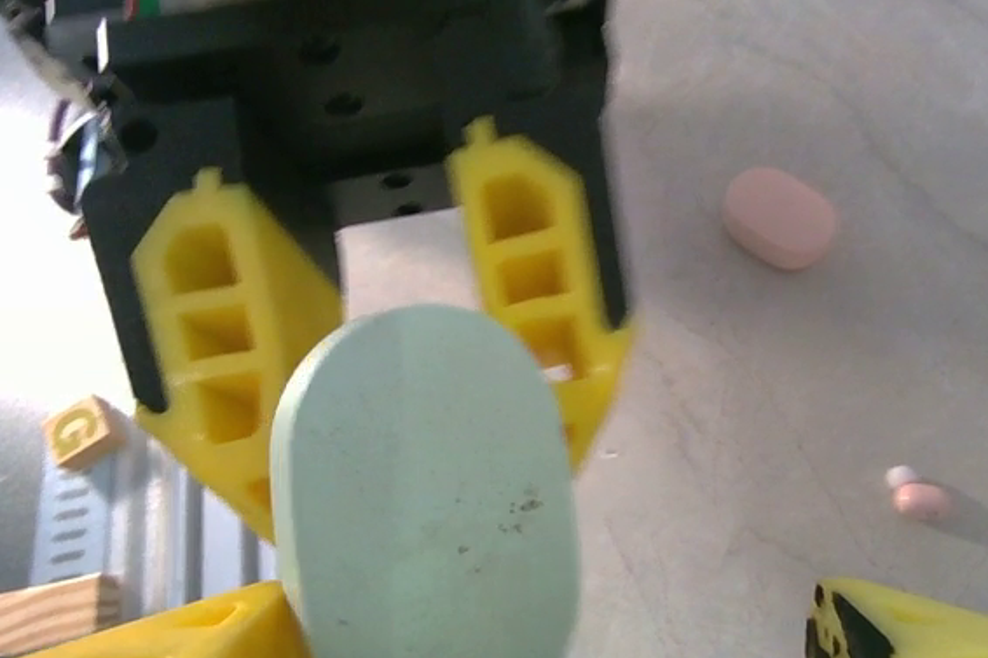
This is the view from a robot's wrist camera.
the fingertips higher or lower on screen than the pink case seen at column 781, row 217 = lower
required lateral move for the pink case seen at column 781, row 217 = right
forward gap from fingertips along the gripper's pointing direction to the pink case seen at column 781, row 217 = 11 in
